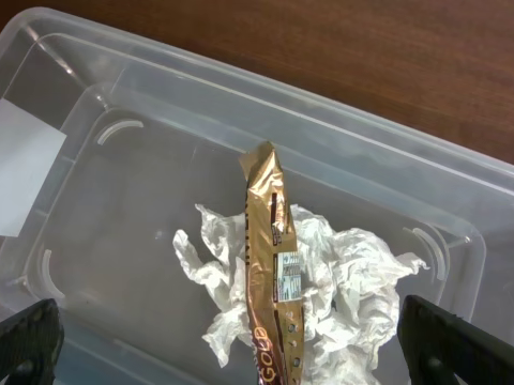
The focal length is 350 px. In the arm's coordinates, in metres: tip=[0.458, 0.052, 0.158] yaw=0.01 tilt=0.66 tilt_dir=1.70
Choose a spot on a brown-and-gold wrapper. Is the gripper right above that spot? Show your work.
Brown-and-gold wrapper: at (273, 272)
Spot straight below the gripper: (248, 288)
Offset right in the image ≈ 0.015 m
Offset up in the image ≈ 0.010 m
Image right, in the arm's axes = (cos(yaw), sin(yaw)) = (cos(0.01), sin(0.01)) = (1.000, 0.010)
Image up, in the arm's axes = (-sin(yaw), cos(yaw)) = (-0.010, 1.000)
Move = offset right × image right + offset up × image up = 0.015 × (1.000, 0.010) + 0.010 × (-0.010, 1.000) = (0.015, 0.010) m
New position = tip + move = (0.458, 0.052) + (0.015, 0.010) = (0.473, 0.062) m
Distance to move = √(0.015² + 0.010²) = 0.018 m
Lined up (within 0.02 m)? 0.018 < 0.02, so yes
